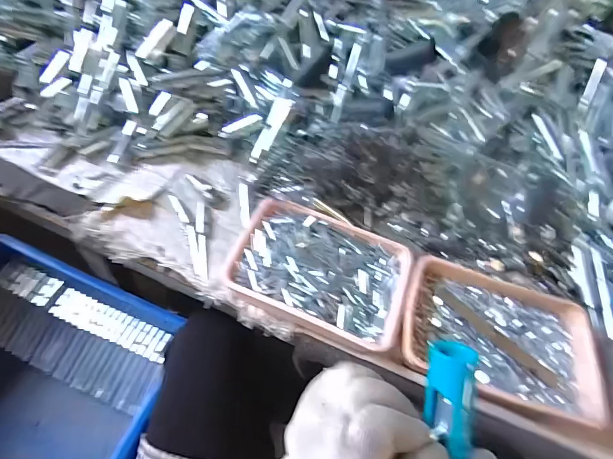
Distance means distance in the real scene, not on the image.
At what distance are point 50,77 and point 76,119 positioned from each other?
0.095 m

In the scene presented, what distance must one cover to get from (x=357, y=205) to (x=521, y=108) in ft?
0.931

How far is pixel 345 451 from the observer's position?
21.0 centimetres

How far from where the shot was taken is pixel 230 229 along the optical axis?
1.569ft

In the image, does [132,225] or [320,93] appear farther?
[320,93]

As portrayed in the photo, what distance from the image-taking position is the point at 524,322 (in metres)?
0.462

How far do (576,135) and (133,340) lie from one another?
0.750m

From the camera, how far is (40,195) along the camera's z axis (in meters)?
0.470

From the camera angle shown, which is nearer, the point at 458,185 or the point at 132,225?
the point at 132,225

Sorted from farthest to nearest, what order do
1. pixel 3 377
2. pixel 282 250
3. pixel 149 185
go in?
pixel 3 377, pixel 149 185, pixel 282 250

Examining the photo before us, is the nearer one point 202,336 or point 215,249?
point 215,249

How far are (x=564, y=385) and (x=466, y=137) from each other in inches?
12.99

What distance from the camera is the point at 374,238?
47.4 centimetres

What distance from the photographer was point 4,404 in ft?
1.977

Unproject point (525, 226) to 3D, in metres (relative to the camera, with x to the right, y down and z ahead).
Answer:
(0.293, -0.004, 0.508)

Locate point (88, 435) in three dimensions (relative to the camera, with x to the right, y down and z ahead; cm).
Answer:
(-36.9, 34.7, 59.8)

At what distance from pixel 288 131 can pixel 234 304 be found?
0.869ft

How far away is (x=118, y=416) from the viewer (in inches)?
23.85

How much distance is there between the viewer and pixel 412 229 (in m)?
0.516

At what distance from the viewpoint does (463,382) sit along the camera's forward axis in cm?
23.6

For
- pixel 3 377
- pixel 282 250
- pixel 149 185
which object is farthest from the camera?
pixel 3 377

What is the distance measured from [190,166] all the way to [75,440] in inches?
19.75

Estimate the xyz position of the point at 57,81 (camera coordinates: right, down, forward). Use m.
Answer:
(-0.383, -0.227, 0.539)
